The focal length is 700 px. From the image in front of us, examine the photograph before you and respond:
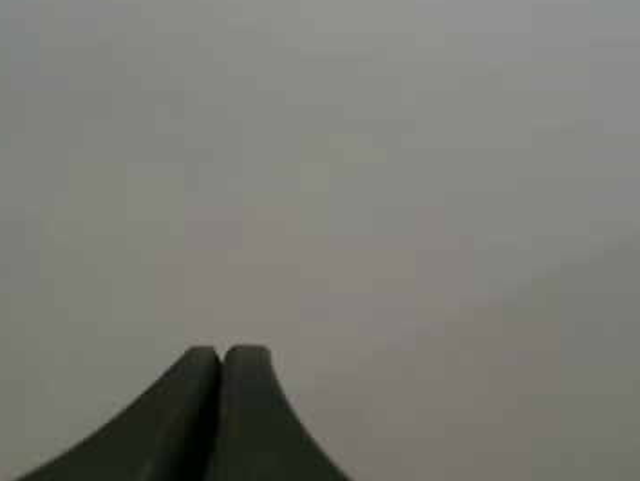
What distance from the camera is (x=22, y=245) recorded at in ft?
1.23

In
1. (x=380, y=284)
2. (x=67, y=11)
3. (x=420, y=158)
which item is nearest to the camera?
(x=67, y=11)

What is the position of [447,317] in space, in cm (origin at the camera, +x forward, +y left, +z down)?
(39.8, -7.1, 4.2)

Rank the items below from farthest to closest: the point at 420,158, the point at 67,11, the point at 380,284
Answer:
the point at 380,284 → the point at 420,158 → the point at 67,11

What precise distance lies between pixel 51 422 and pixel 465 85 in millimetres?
329

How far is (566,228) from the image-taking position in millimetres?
364

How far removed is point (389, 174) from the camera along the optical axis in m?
0.35

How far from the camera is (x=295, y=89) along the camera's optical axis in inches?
12.77

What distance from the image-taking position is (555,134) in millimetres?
335

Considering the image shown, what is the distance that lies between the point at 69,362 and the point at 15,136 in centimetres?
14.9

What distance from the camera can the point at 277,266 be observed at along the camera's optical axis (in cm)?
38.1

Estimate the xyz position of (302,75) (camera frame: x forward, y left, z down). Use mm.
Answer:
(320, 8, -77)

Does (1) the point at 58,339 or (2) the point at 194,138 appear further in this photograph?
(1) the point at 58,339

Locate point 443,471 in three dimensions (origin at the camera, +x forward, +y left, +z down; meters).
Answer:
(0.469, -0.080, 0.149)

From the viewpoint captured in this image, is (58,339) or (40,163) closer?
(40,163)

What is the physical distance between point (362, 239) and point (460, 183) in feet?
0.19

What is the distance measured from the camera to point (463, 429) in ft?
1.47

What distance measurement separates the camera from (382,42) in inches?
12.26

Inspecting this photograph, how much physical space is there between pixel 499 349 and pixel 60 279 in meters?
0.25

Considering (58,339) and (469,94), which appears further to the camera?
(58,339)

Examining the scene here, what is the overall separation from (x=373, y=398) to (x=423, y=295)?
83mm

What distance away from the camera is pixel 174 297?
393mm

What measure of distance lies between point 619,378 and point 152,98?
0.31 meters
